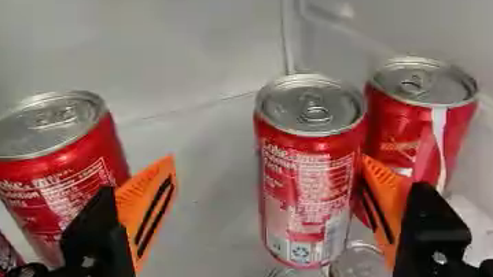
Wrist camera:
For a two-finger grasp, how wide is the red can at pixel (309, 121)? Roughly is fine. Approx. 5 cm
